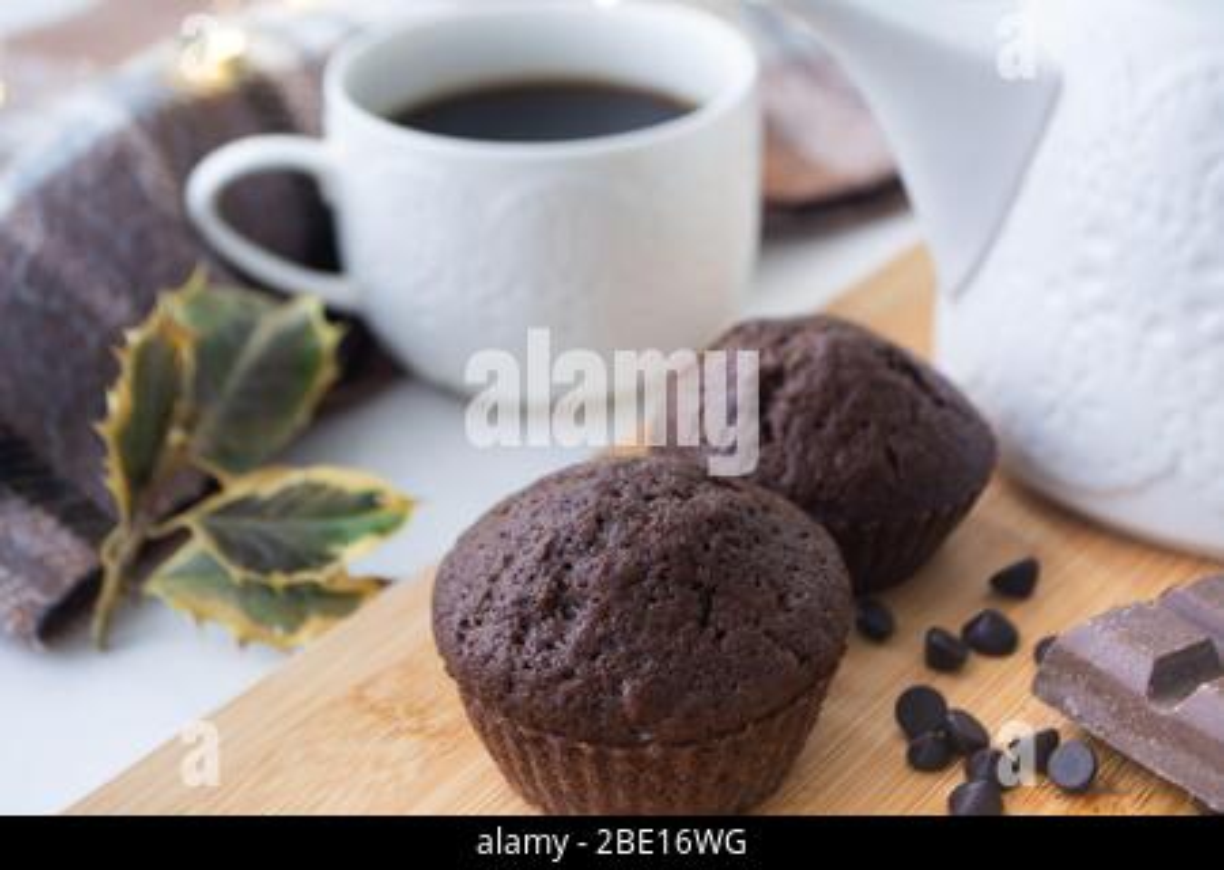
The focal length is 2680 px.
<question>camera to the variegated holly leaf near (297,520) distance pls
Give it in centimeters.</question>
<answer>Approximately 53.1 cm.</answer>
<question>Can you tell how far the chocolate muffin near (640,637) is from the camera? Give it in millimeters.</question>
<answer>The chocolate muffin near (640,637) sits about 445 mm away.</answer>
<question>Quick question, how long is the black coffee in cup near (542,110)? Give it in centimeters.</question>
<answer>I make the black coffee in cup near (542,110) about 6.7 cm.</answer>
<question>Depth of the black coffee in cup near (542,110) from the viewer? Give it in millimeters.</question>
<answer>593 mm or so.</answer>
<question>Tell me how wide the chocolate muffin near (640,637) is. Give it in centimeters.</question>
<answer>My estimate is 6.9 cm.</answer>
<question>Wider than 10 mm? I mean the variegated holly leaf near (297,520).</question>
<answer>yes</answer>
